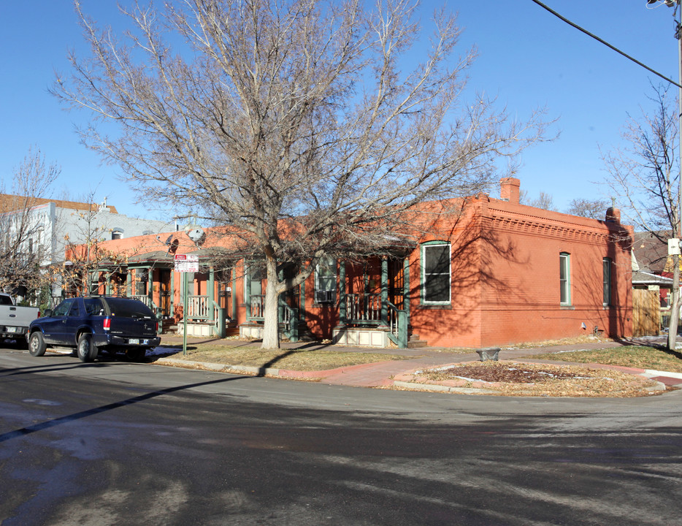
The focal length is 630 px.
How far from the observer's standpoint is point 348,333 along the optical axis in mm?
20891

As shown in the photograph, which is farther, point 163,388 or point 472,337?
point 472,337

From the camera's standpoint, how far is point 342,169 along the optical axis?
15391 mm

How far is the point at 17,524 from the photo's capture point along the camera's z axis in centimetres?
485

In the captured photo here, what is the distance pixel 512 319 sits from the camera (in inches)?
808

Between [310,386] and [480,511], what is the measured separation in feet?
26.8

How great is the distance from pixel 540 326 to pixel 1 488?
18717mm

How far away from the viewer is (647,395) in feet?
39.1

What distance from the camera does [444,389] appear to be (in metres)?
12.4

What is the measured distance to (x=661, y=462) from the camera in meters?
6.52

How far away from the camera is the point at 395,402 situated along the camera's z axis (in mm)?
10750

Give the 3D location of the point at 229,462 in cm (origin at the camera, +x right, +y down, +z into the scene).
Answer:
(-115, 206, 654)

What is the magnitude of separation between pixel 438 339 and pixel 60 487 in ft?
50.5

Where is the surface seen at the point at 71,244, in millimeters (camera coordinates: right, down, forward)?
(-11613, -804, 27344)

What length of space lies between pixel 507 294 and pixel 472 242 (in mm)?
2185

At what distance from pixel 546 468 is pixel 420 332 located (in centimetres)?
1416

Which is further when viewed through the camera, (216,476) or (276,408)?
(276,408)

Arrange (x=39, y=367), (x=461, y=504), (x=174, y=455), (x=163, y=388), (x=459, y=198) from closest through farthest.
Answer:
(x=461, y=504) → (x=174, y=455) → (x=163, y=388) → (x=39, y=367) → (x=459, y=198)

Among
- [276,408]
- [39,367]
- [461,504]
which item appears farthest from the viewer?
[39,367]

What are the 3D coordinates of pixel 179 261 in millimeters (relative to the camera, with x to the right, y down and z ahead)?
(-4511, -31, 17750)

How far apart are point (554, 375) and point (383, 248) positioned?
7135mm

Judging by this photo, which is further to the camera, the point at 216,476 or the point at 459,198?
the point at 459,198

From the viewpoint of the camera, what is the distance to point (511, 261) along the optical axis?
20.7 m
